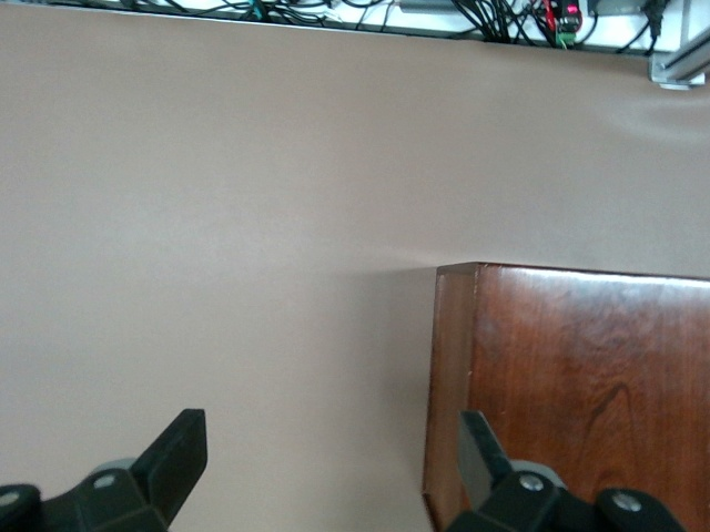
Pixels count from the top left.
How far is the spot at (396, 84) from the box at (588, 388)? Roughly is fine. Answer: approx. 0.49 meters
Work out whether the spot at (353, 36) or the box at (588, 388) is the more distant one. Answer: the spot at (353, 36)
What distance separates the spot at (161, 292) from the camera? Roughly is fine. Answer: approx. 0.65 meters
Tell me how far into the scene the spot at (94, 447) sits, measured from the camera. Roughly is fine. Answer: approx. 0.64 meters
The spot at (57, 206) — depth? Roughly is fine. Answer: approx. 0.65 meters
Guess how far the spot at (396, 84) is from the lens. Roughly is fine. Answer: approx. 0.66 meters
Please estimate how far the spot at (353, 36) lies from the spot at (57, 206). Roughly is fine. Answer: approx. 0.52 meters
